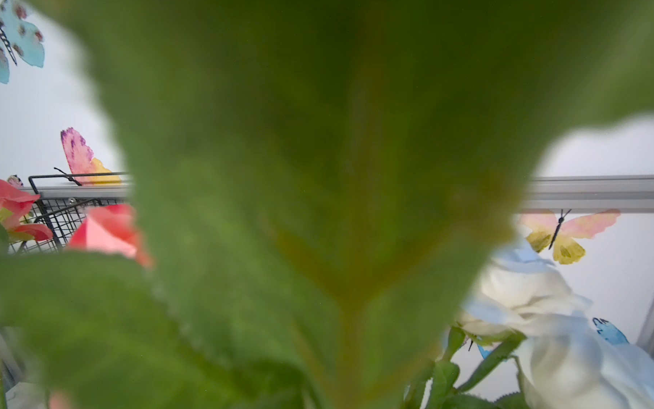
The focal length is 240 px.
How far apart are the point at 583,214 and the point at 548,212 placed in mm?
49

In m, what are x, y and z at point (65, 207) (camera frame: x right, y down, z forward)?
(-0.425, 0.004, 0.396)

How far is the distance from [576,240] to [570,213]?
4.1 cm

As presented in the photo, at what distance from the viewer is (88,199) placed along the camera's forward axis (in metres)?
0.381

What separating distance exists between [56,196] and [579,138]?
743 millimetres

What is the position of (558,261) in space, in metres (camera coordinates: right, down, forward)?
(0.320, 0.074, 0.334)

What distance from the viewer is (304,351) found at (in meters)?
0.071

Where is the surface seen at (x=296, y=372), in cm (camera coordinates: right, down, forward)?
(-0.9, 4.5, 7.0)

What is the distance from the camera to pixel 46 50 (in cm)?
35.2

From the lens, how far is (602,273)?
33.0 cm

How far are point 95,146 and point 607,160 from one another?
71.6cm

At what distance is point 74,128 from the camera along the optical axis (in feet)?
1.264

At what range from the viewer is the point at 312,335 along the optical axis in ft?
0.232

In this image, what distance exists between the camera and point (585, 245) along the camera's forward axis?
1.061ft

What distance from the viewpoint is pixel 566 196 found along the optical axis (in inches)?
11.22

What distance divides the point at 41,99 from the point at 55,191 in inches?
5.24

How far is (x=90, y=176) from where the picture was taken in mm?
407
